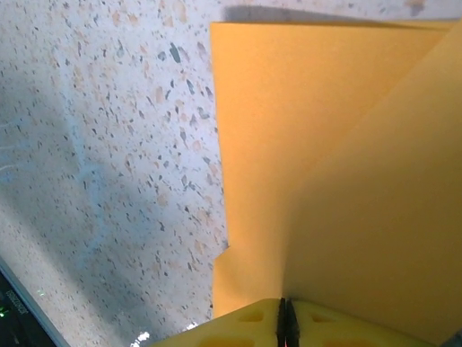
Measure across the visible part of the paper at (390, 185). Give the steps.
Physical span ≈ 5.6 cm
Edge pixels: (390, 24), (390, 326)
Span in pixels = 326 − 24 = 302 px
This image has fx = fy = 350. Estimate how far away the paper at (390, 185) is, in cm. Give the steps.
Distance from the camera = focal length × physical span ÷ span in pixels = 350 × 5.6 ÷ 302 = 6.5 cm
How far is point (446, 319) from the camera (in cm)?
6.3
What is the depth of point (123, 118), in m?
0.117
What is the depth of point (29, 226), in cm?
24.9
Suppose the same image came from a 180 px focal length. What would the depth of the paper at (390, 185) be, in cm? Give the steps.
Distance from the camera = focal length × physical span ÷ span in pixels = 180 × 5.6 ÷ 302 = 3.3 cm
